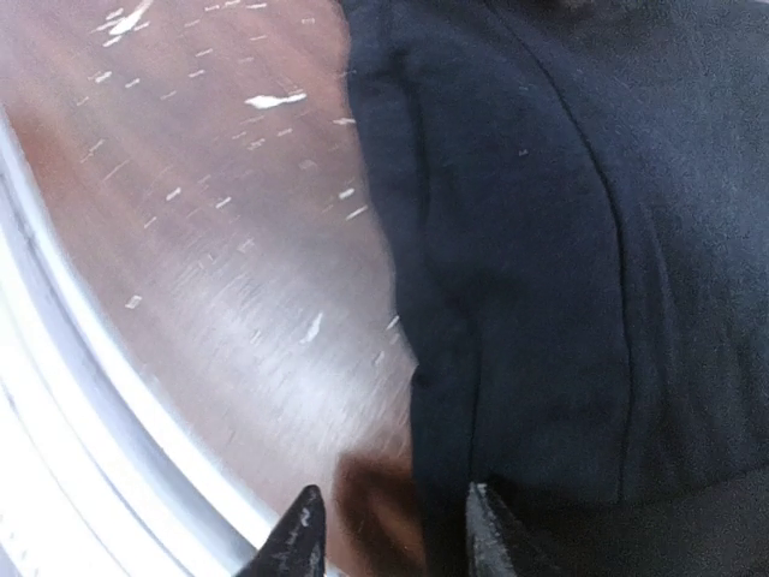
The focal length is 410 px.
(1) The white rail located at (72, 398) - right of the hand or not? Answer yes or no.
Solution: no
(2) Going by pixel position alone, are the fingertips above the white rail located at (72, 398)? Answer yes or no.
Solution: no
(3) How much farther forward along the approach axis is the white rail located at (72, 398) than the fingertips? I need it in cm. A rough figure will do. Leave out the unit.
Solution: 3
